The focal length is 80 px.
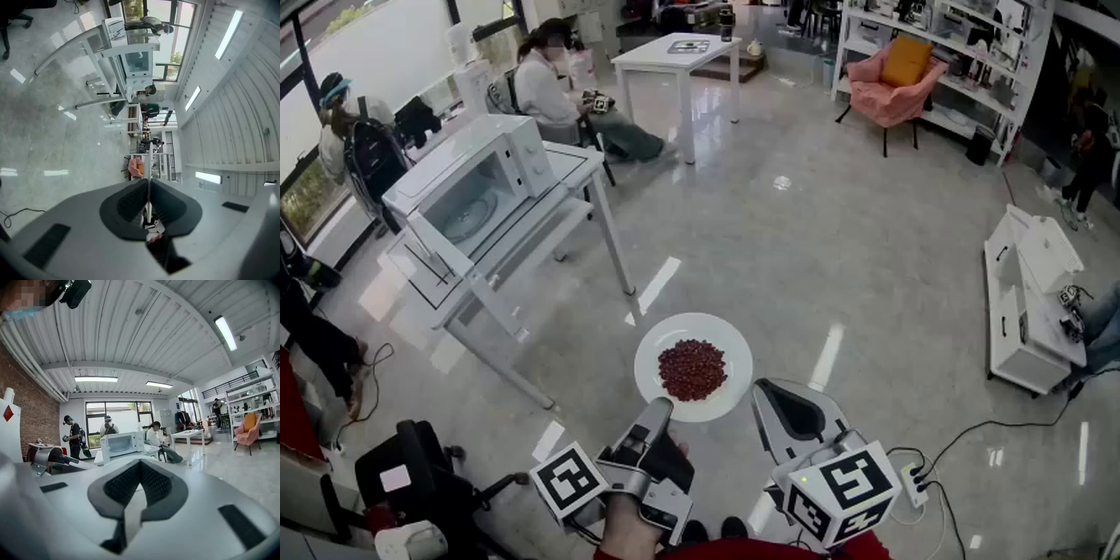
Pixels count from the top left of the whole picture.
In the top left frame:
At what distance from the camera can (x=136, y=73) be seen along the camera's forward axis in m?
0.54

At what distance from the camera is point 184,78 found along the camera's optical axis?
2472 millimetres

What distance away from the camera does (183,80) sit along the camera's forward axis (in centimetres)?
257.9

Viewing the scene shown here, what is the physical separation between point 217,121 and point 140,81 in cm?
202.1

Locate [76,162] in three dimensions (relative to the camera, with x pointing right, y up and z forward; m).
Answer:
(-0.760, -0.262, 0.844)

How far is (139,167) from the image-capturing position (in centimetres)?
246.3

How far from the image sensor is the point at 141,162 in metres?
2.53

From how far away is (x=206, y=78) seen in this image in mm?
1516

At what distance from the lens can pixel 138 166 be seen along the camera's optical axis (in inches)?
98.22

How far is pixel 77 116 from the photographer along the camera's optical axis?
89.3cm

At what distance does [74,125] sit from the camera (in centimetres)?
85.0

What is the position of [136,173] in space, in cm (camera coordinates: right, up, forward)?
(-10.7, -93.1, 219.2)

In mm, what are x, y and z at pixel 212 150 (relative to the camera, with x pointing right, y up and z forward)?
(1864, -283, 1651)

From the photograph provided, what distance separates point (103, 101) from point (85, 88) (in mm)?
530
